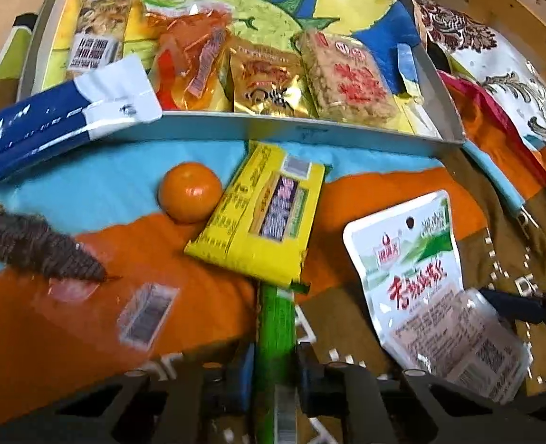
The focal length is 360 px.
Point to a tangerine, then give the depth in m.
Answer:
(189, 192), 0.177 m

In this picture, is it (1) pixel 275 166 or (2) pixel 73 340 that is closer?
(2) pixel 73 340

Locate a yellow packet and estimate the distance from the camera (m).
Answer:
[263,216], 0.179 m

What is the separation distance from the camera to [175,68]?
0.639 feet

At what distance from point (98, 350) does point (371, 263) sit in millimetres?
140

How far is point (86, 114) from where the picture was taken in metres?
0.154

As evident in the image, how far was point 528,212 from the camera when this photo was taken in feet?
0.937

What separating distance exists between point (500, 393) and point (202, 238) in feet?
0.634

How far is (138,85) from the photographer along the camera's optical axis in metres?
0.171

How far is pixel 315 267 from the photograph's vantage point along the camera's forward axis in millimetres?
196

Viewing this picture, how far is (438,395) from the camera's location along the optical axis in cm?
7.8

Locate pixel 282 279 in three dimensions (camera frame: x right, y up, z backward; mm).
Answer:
(4, -26, -158)

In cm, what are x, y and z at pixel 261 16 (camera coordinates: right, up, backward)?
(-1.1, 19.6, -29.3)

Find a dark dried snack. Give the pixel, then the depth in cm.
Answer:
(35, 245), 13.6 cm

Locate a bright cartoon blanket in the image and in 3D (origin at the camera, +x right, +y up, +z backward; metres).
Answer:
[11,344], at (-0.110, -0.047, -0.110)

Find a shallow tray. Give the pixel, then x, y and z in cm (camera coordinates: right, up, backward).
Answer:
(320,128), at (3.2, 6.3, -23.0)

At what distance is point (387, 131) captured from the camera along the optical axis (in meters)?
0.246

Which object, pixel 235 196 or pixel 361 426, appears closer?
pixel 361 426

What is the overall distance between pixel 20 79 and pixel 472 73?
0.495 m

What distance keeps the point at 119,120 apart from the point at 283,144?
112 mm

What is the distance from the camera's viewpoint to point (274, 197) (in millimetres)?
190

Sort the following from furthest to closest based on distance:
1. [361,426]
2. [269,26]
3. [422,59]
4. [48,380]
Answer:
1. [422,59]
2. [269,26]
3. [48,380]
4. [361,426]
